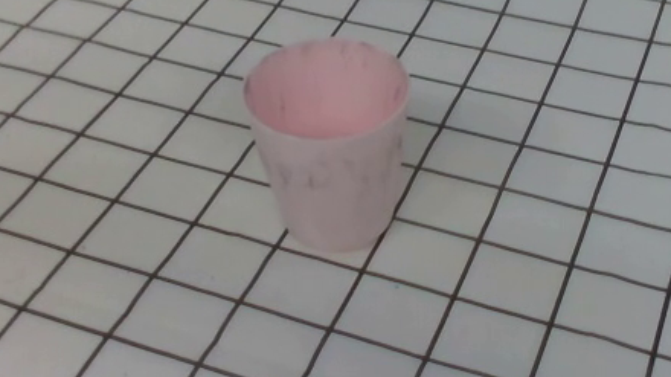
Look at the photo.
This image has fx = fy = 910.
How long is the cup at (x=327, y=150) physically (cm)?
10.9 centimetres
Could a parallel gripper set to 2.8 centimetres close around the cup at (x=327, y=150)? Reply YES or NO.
NO
